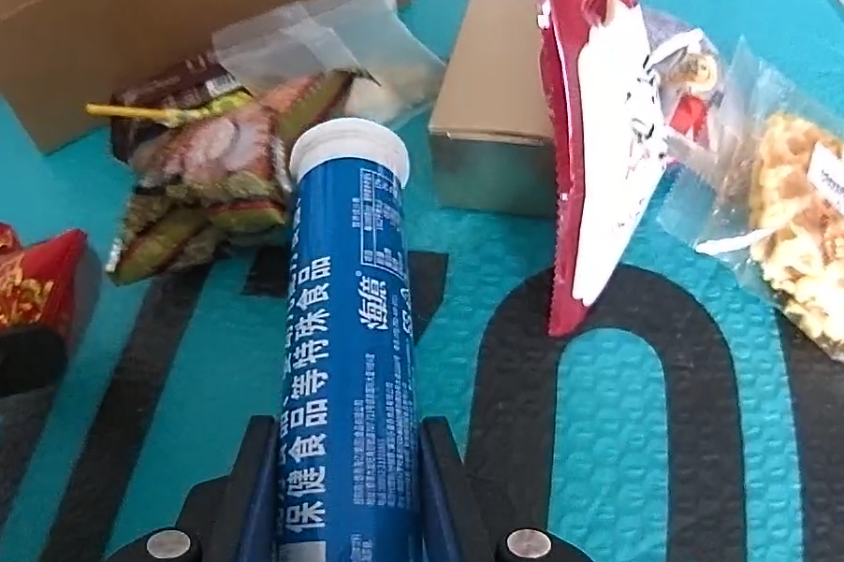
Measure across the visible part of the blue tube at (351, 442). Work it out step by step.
Real size ~ 2.7 cm
Edges: (278, 442), (418, 442)
Apparent size = 418 - 278 = 140 px
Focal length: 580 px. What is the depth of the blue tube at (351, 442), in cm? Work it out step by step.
Distance = focal length * real size / apparent size = 580 * 2.7 / 140 = 11.2 cm
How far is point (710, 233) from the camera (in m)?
0.14
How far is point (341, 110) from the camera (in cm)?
19.1
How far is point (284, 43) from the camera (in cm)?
22.3
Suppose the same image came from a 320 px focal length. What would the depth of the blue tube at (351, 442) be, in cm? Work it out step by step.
Distance = focal length * real size / apparent size = 320 * 2.7 / 140 = 6.2 cm
